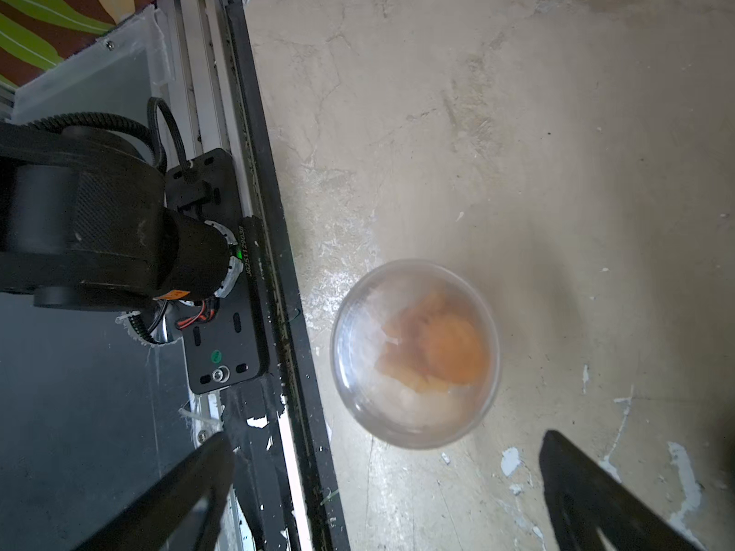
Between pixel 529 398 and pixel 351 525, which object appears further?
pixel 351 525

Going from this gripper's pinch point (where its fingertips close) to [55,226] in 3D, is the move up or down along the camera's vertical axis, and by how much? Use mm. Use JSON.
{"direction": "up", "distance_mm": 71}

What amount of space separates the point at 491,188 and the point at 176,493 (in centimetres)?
23.6

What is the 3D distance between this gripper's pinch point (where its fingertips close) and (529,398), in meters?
0.155

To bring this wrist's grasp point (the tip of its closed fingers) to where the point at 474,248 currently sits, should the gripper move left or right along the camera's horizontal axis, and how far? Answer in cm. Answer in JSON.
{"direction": "right", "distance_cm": 7.5}

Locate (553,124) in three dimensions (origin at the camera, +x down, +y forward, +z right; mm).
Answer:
(-106, 224, 139)

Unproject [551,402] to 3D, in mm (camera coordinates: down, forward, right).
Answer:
(80, 201, 124)

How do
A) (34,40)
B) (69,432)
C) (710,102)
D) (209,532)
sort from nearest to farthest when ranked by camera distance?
(209,532) → (710,102) → (69,432) → (34,40)

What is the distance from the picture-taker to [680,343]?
0.606ft

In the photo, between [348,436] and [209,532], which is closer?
[209,532]

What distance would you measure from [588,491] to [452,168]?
213mm

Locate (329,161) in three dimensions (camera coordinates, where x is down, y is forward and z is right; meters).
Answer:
(-0.093, 0.274, -0.033)

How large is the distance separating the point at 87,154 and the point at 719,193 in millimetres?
365

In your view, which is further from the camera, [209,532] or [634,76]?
[634,76]

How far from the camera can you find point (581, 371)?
199 millimetres

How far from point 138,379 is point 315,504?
19.2 centimetres

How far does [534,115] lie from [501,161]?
0.135ft

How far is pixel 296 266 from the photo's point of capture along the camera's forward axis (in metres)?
0.270

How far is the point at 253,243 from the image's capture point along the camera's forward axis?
11.04 inches

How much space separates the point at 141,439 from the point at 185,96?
308 millimetres

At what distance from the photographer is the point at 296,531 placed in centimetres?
23.9

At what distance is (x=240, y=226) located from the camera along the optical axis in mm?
282

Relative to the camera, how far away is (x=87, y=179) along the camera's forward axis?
0.512ft

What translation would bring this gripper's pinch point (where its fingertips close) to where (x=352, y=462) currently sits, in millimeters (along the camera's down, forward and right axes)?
(81, 140, -17)

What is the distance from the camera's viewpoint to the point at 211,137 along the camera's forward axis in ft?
1.017

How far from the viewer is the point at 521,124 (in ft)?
0.755

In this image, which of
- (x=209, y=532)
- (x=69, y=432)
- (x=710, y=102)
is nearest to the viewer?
(x=209, y=532)
